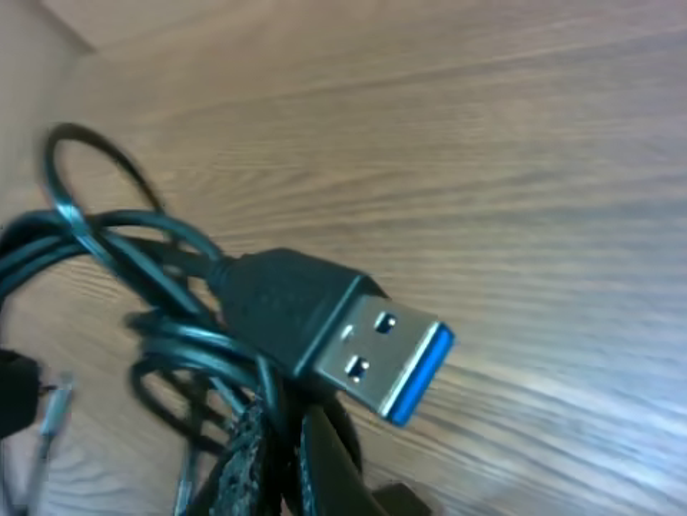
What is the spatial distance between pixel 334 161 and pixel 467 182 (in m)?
0.12

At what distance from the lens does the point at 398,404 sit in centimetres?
7.8

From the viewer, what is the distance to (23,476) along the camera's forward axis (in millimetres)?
406

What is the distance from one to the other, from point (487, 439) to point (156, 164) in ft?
1.47

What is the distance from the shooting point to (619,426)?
0.23 meters

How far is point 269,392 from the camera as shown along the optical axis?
0.09 meters

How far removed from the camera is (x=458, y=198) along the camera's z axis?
0.31 metres

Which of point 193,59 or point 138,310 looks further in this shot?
point 193,59

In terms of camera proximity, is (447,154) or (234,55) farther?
(234,55)

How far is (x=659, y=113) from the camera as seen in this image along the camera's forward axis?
276 mm

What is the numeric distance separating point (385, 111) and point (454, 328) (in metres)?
0.19

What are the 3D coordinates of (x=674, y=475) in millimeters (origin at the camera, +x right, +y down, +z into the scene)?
(139, 91, 210)

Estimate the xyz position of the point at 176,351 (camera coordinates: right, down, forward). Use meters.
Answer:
(-0.040, 0.022, 0.107)

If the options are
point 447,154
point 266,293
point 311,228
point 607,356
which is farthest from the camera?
point 311,228

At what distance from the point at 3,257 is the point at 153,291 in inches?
1.84

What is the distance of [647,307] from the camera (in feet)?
0.79

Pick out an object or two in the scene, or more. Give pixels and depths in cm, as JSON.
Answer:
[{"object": "blue-tongued USB plug", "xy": [379, 351], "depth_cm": 8.3}]

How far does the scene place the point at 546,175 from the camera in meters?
0.29
